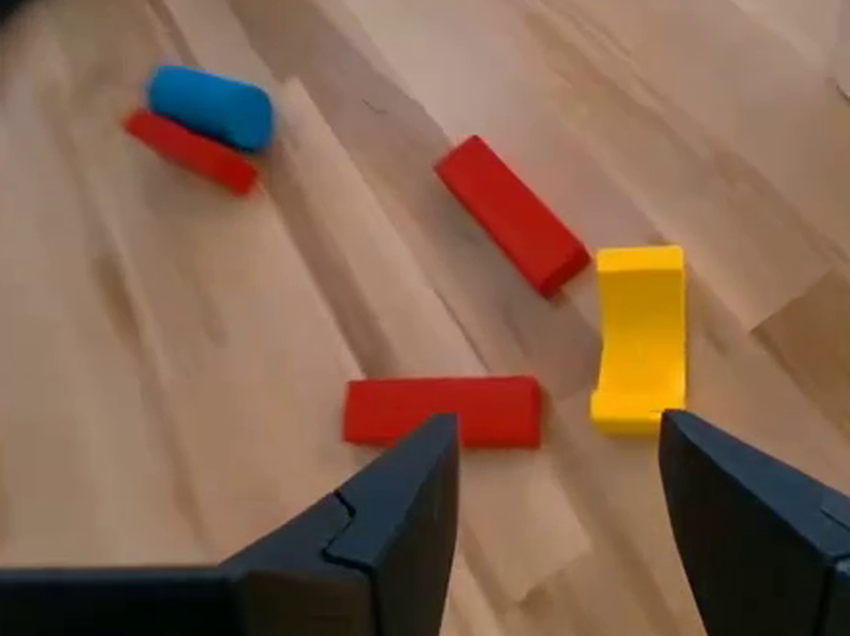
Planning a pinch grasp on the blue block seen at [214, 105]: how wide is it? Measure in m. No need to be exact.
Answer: 0.03 metres.
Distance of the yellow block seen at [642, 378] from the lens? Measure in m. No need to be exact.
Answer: 0.21 metres.
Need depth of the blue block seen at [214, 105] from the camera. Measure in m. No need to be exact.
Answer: 0.30 metres.
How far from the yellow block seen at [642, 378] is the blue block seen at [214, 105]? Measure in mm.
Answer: 246 millimetres.
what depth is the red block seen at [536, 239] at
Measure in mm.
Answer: 245 millimetres.
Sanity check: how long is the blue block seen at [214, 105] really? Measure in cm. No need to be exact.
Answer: 7 centimetres.
